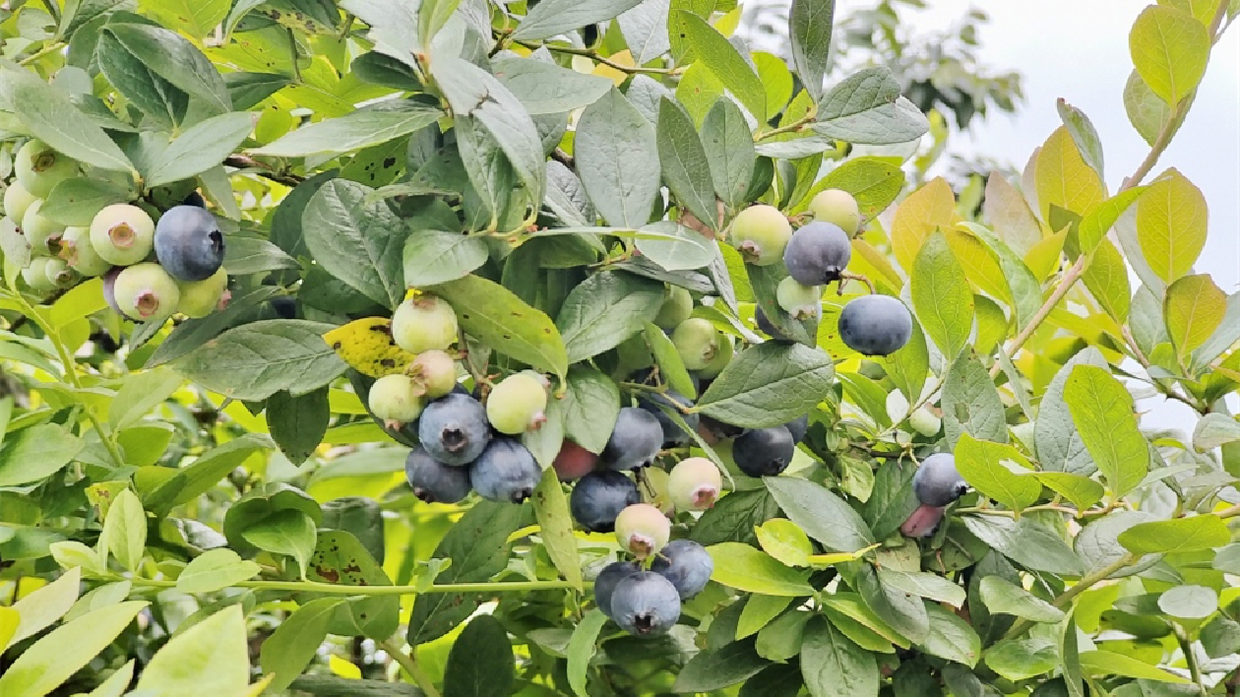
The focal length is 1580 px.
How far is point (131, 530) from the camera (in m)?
0.361
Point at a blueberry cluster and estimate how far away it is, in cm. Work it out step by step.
Position in the image: (817, 271)
Edge pixels: (750, 206), (899, 348)
Size in the image = sqrt((899 - 750)**2 + (348 - 206)**2) = 206 px
Physical size ~ 4.5 cm
Distance = focal length * physical size / size in the image = 1580 * 4.5 / 206 = 34.5 cm
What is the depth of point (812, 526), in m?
0.364
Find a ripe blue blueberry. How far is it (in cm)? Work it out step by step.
Position in the image: (876, 325)
Edge pixels: (839, 324), (911, 326)
Size in the image = sqrt((911 - 839)**2 + (326 - 324)**2) = 72 px
Physical size ~ 1.6 cm
Distance = focal length * physical size / size in the image = 1580 * 1.6 / 72 = 35.1 cm
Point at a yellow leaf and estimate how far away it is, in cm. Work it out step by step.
Position in the image: (1171, 224)
Edge pixels: (1168, 282), (1173, 168)
Size in the image = sqrt((1173 - 1168)**2 + (282 - 168)**2) = 114 px
Physical size ~ 3.0 cm
Distance = focal length * physical size / size in the image = 1580 * 3.0 / 114 = 41.6 cm
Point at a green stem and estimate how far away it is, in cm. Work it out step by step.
Position in the image: (372, 590)
Edge pixels: (115, 578), (573, 586)
Size in the image = sqrt((573 - 115)**2 + (586 - 578)**2) = 458 px
Physical size ~ 10.7 cm
Distance = focal length * physical size / size in the image = 1580 * 10.7 / 458 = 36.9 cm
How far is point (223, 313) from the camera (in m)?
0.350
